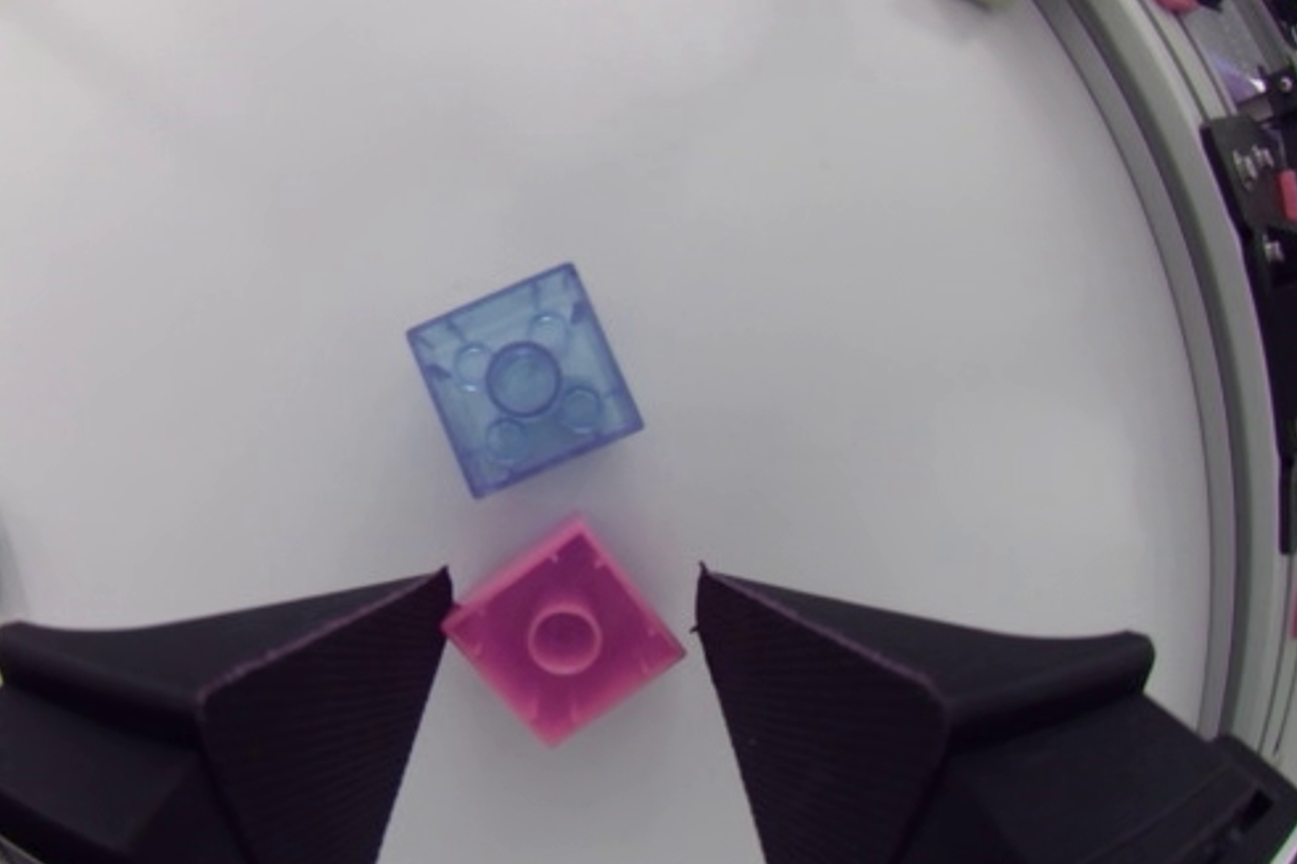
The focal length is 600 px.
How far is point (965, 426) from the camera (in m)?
0.125
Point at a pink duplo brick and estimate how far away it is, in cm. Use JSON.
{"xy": [563, 640], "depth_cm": 10.1}
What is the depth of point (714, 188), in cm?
12.3
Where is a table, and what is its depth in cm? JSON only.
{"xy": [888, 289], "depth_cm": 12.5}
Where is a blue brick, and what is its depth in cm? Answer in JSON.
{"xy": [524, 379], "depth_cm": 10.1}
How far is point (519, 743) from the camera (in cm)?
12.2
